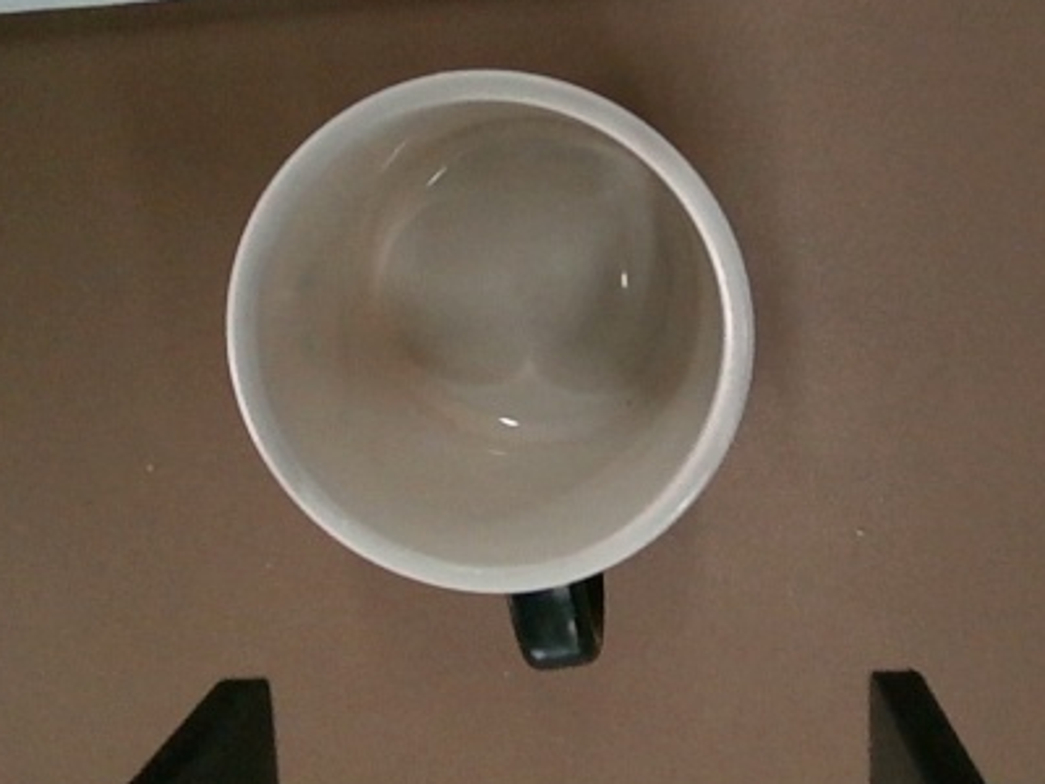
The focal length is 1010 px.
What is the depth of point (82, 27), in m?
0.257
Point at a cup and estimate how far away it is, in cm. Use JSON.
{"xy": [492, 291], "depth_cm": 26.8}
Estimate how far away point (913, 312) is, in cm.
27.1
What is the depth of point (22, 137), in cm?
26.1
